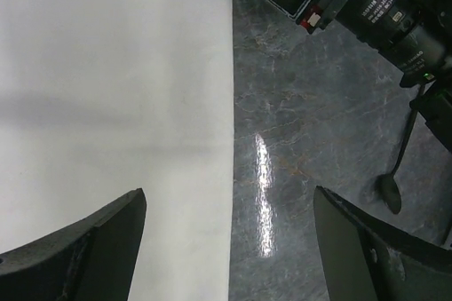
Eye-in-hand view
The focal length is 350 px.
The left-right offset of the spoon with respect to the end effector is 0.212 meters to the right.
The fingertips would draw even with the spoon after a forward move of 0.179 meters.
